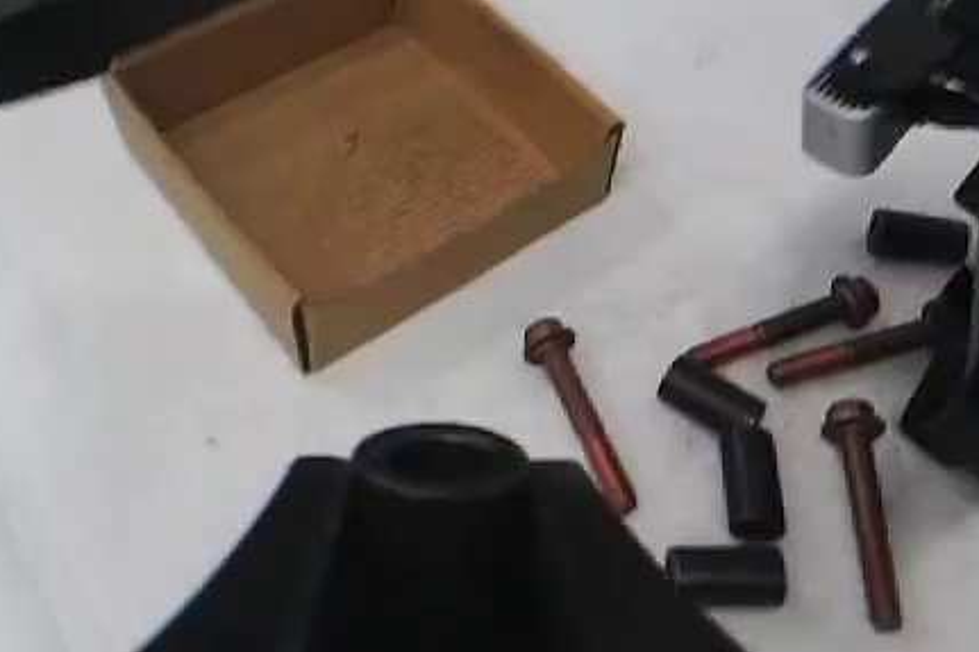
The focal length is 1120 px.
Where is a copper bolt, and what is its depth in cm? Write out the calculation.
Location: (852, 301)
Endpoints: (715, 367), (876, 288)
Span in the image = sqrt((876 - 715)^2 + (367 - 288)^2) = 179 px
Real span: about 6.7 cm
Distance from the camera = focal length * real span / span in the image = 1120 * 6.7 / 179 = 41.9 cm
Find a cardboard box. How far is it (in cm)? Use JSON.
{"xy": [357, 135], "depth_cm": 49.3}
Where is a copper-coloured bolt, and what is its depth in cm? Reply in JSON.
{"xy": [877, 346], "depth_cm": 40.7}
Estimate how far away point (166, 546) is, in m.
0.37
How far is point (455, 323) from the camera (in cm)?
42.8
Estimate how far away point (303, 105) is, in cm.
50.6
